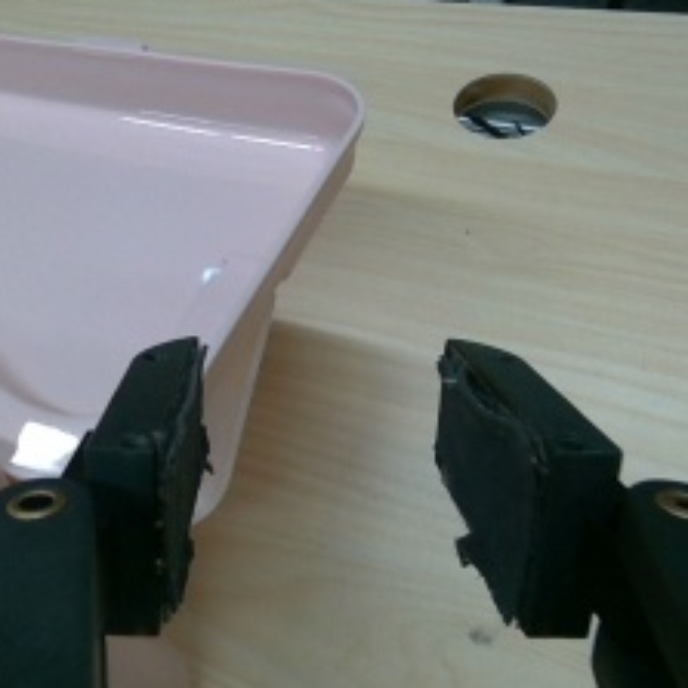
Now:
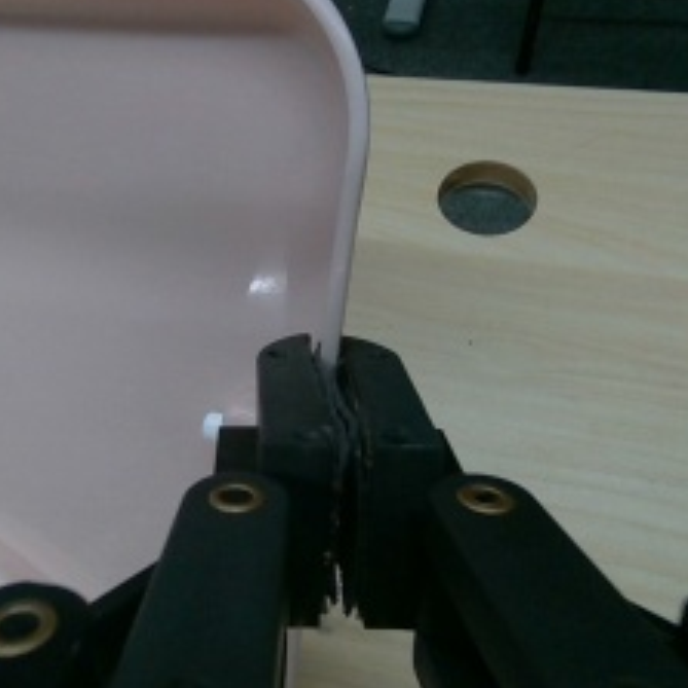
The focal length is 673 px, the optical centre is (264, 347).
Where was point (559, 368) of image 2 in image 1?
[558, 259]
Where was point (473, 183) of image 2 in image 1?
[498, 99]
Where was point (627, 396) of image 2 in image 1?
[627, 288]
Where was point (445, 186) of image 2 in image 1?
[466, 97]
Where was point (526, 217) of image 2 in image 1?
[543, 124]
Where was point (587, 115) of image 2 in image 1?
[620, 35]
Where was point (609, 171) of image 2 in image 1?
[636, 84]
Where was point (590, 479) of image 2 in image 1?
[576, 363]
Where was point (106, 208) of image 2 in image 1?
out of view
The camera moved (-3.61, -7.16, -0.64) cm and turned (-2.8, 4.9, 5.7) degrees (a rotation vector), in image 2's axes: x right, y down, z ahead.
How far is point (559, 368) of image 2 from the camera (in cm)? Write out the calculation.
In image 1: (558, 259)
Lens distortion: small
Corrected for the turn = (558, 259) rotated by (2.8, -4.9, -5.7) degrees = (483, 203)
Parallax in y = 203 - 368 = -165 px
Pixels from centre = 203 - 347 = -144 px
Depth = (focal length · move down - pixels from centre · move ahead) / parallax = (673 · (-7.16) - (-144) · (-0.64)) / (-165) = (-4818.68 - 92.16) / (-165) = -4910.84 / (-165) = 29.8 cm
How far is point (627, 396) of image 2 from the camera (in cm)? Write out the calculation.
In image 1: (627, 288)
Lens distortion: small
Corrected for the turn = (627, 288) rotated by (2.8, -4.9, -5.7) degrees = (549, 226)
Parallax in y = 226 - 396 = -170 px
Pixels from centre = 226 - 347 = -121 px
Depth = (focal length · move down - pixels from centre · move ahead) / parallax = (673 · (-7.16) - (-121) · (-0.64)) / (-170) = (-4818.68 - 77.44) / (-170) = -4896.12 / (-170) = 28.8 cm
